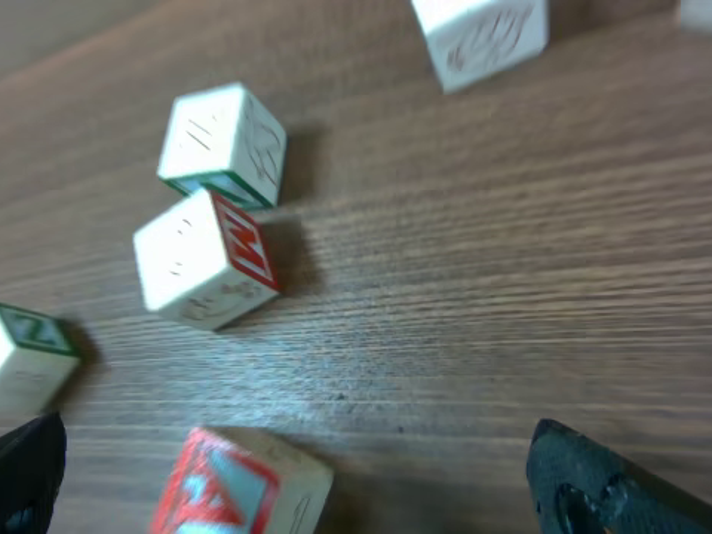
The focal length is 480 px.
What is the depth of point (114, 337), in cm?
18.9
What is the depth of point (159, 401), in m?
0.169
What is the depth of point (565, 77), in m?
0.137
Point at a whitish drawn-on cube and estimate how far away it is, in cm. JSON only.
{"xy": [227, 140], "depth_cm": 15.1}
